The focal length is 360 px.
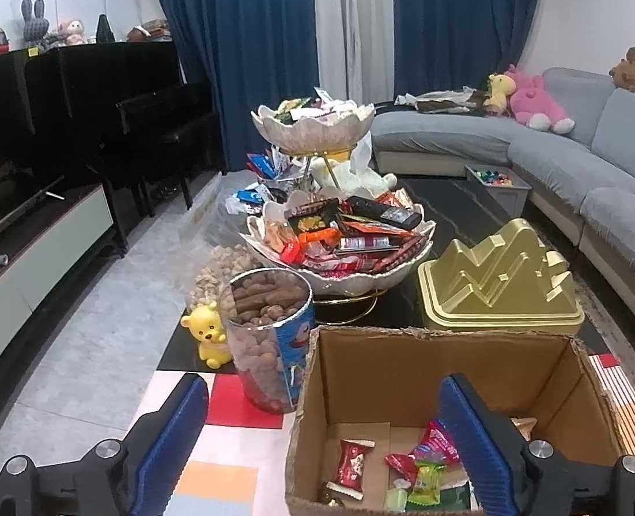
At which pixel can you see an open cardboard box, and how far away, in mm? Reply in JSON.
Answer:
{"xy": [386, 371], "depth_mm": 296}

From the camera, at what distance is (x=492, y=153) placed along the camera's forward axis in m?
1.677

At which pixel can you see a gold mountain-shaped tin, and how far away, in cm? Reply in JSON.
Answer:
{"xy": [498, 278], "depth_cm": 34.7}

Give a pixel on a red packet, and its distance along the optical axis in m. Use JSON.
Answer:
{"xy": [351, 469], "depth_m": 0.290}

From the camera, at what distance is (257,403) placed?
15.01 inches

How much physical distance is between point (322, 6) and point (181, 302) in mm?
2120

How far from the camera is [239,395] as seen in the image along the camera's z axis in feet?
1.332

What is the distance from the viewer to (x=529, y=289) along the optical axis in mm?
336

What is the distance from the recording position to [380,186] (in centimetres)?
74.4

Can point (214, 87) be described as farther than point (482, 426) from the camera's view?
Yes

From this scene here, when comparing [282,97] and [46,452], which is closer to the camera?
[46,452]

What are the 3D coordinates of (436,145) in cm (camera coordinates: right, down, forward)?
(61.7, -59.5, 171.8)

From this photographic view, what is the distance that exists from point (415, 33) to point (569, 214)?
5.735 ft

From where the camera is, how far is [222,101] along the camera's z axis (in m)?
2.348

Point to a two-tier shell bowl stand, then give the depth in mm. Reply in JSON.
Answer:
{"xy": [337, 249], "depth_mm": 469}

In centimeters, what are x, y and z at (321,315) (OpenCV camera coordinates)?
(0.6, 8.5, 52.1)

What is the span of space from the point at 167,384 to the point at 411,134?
1679 mm

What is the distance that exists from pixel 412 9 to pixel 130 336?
2614 millimetres

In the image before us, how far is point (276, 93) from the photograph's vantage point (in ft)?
7.612

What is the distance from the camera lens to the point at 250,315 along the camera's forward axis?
39.3cm

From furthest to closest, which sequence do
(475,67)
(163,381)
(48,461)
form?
(475,67) > (48,461) > (163,381)
